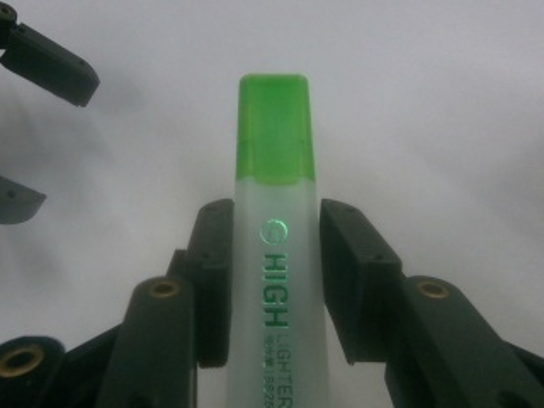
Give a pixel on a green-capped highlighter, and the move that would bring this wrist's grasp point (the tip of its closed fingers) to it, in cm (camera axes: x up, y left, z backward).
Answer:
[274,255], offset (-0.5, -0.1, 2.7)

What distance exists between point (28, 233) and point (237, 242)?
0.456ft

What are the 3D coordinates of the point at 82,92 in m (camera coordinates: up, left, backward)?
(0.057, 0.097, -0.181)

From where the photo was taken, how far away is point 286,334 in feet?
0.253

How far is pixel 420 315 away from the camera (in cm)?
6.3

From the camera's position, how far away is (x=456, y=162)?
0.190 m

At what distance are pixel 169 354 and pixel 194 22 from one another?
263 millimetres

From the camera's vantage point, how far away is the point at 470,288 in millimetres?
155

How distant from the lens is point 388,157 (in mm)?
192

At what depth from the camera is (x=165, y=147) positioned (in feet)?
0.653

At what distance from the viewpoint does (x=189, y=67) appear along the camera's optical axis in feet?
0.771

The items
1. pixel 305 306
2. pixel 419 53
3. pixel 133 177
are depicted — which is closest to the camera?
pixel 305 306

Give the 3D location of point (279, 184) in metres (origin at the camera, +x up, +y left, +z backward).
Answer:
(0.005, -0.002, -0.093)

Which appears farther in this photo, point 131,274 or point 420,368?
point 131,274

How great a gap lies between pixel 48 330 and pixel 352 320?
0.436 ft

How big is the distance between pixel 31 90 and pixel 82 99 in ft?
0.241

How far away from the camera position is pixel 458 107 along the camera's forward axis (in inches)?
8.25

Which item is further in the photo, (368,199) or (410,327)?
(368,199)
